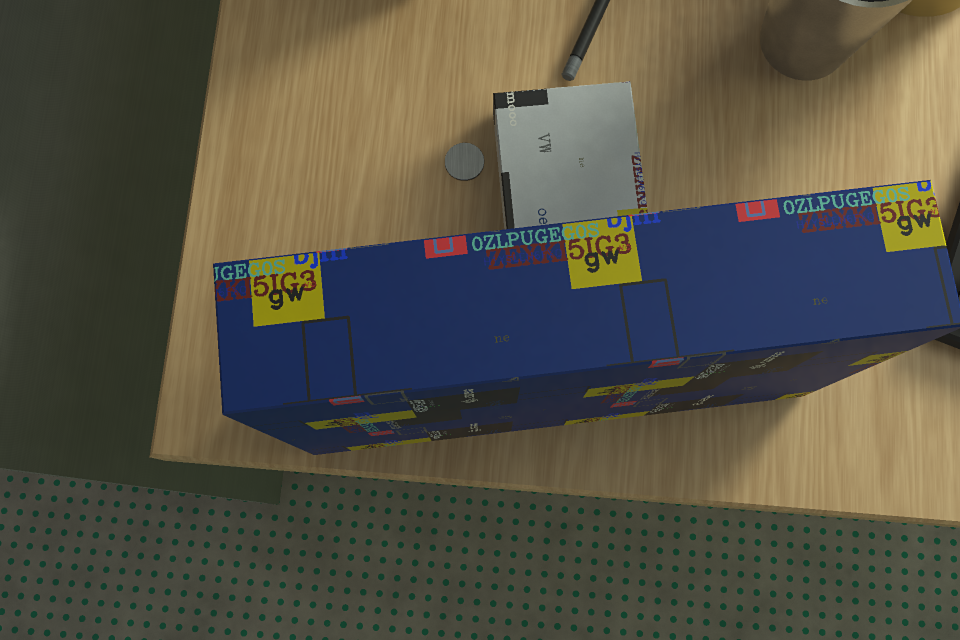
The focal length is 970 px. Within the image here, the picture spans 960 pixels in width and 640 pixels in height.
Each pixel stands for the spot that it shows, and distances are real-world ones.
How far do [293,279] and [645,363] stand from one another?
12.7 centimetres

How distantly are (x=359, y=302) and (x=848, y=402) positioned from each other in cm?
29.7

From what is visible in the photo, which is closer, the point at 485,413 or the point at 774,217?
the point at 774,217

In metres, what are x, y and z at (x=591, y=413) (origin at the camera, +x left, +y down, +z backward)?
(-0.054, 0.045, -0.471)

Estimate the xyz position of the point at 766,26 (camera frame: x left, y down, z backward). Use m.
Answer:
(-0.159, -0.163, -0.538)

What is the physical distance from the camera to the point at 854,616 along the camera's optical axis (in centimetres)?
136.7

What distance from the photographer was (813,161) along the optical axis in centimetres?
54.3

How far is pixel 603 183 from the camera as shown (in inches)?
20.19

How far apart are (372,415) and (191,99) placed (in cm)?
61.3

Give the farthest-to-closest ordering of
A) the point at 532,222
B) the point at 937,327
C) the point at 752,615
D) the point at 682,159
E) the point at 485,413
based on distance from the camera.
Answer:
the point at 752,615 > the point at 682,159 > the point at 532,222 > the point at 485,413 > the point at 937,327

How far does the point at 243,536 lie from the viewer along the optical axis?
1398 mm

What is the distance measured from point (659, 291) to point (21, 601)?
132.8 cm

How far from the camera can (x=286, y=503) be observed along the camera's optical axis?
140.8 centimetres

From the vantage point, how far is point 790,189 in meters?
0.539

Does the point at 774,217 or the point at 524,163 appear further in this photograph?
the point at 524,163

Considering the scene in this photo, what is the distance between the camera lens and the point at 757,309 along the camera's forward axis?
34.0 centimetres

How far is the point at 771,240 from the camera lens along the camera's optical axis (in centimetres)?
34.5

